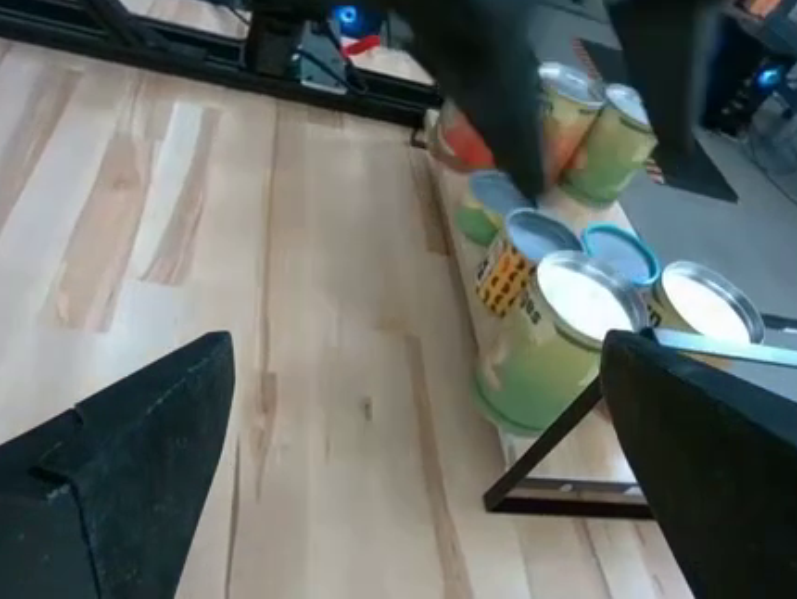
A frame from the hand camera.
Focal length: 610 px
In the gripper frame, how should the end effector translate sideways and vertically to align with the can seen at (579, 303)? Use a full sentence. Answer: To center the can seen at (579, 303) on the tool axis, the gripper moves 0.102m right and 0.083m down.
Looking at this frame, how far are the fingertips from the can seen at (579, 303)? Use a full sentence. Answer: The Euclidean distance from the gripper fingertips to the can seen at (579, 303) is 0.246m.
